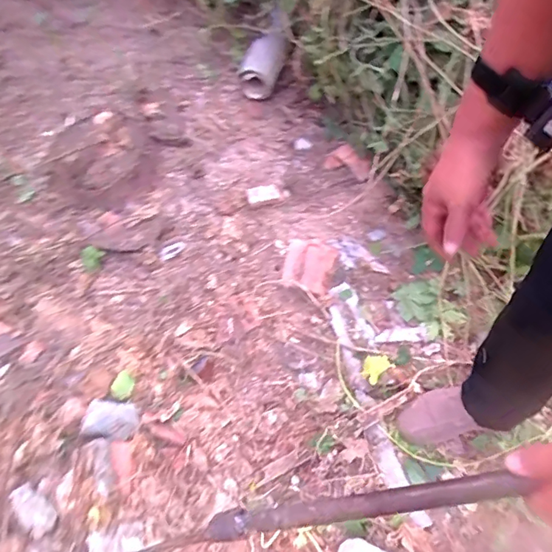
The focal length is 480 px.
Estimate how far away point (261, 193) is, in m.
1.253
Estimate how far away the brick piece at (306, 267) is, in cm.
114.7
